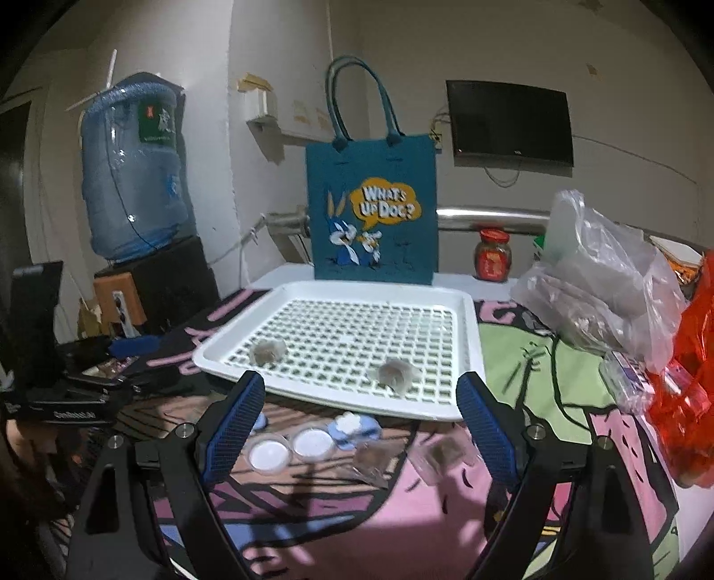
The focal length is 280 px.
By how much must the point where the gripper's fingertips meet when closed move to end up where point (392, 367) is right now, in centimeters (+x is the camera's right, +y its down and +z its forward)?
(3.1, 2.8, 12.6)

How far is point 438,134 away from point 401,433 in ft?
5.326

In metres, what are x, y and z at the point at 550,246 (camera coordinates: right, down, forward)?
(0.309, -0.086, 0.361)

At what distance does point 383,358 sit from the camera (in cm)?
30.2

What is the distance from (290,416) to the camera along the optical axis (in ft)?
0.798

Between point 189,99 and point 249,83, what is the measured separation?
0.546 ft

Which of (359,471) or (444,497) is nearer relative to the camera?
(444,497)

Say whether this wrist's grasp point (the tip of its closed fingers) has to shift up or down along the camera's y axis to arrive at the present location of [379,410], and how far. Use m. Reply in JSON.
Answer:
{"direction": "down", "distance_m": 0.052}

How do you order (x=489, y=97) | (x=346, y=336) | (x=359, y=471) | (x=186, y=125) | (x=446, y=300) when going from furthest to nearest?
(x=489, y=97)
(x=186, y=125)
(x=446, y=300)
(x=346, y=336)
(x=359, y=471)

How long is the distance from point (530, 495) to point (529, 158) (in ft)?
5.503

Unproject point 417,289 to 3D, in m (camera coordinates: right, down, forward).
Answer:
(0.091, -0.015, 0.418)

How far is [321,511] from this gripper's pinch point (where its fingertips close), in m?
0.121

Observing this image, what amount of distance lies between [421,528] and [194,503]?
0.528ft

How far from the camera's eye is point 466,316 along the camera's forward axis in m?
0.328

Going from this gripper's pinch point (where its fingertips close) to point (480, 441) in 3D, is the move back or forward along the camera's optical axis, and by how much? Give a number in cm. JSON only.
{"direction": "back", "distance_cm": 4.7}

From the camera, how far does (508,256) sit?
488 mm

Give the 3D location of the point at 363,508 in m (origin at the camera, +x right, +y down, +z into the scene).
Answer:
(0.003, 0.148, 0.153)

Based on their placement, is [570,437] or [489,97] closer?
[570,437]

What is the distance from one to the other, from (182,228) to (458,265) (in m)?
1.491

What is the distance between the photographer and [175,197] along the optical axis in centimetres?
46.7

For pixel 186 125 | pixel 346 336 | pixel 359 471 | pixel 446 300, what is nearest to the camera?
pixel 359 471

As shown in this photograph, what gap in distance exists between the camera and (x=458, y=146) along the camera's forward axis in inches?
51.23

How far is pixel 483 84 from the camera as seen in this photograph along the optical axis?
1.060m

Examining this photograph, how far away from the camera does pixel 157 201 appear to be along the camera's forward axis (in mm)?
423

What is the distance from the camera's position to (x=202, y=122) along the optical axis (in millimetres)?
485

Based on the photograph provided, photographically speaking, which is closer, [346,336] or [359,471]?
[359,471]

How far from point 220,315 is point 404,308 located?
0.326m
